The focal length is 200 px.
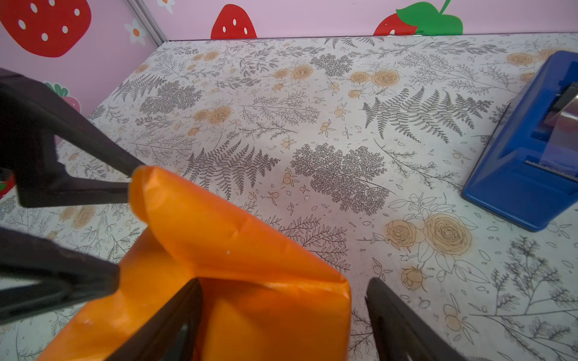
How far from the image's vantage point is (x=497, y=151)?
0.190m

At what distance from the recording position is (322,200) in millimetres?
248

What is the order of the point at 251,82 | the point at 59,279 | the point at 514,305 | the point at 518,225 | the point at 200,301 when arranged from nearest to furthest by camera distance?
1. the point at 59,279
2. the point at 200,301
3. the point at 514,305
4. the point at 518,225
5. the point at 251,82

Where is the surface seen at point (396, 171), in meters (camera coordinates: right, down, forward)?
(0.133, -0.004, 0.245)

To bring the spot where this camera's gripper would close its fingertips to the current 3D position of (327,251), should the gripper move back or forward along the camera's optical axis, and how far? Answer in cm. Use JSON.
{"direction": "forward", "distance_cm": 12.3}

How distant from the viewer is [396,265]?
19.6cm

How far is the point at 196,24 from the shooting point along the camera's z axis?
571 millimetres

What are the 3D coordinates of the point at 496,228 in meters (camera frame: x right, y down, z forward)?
(0.202, 0.047, 0.194)

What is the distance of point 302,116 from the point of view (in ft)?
1.073

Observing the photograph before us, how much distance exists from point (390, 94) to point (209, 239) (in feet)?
1.087

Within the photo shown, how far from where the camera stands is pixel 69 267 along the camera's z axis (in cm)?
6.7

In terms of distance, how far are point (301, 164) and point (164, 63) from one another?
0.510 metres

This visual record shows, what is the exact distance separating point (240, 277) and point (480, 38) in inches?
19.06

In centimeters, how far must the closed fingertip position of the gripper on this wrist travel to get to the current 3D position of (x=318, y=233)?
14.0

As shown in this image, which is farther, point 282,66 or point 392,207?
point 282,66

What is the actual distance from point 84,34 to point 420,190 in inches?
30.95

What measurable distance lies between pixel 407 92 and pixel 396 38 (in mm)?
142

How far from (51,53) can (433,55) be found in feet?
2.589

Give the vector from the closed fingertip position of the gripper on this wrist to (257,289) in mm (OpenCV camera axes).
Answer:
(-11, -7, -11)

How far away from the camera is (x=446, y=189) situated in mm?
222

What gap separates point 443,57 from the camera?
0.325 meters

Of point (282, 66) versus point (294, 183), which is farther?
point (282, 66)

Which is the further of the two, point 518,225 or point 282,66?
point 282,66

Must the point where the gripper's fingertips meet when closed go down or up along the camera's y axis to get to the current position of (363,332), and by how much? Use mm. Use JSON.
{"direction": "down", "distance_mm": 78}

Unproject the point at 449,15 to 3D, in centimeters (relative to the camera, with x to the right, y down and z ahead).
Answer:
(28.8, -26.5, 35.7)

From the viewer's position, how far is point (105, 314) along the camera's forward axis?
0.084 metres

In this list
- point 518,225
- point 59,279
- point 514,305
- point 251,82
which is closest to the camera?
point 59,279
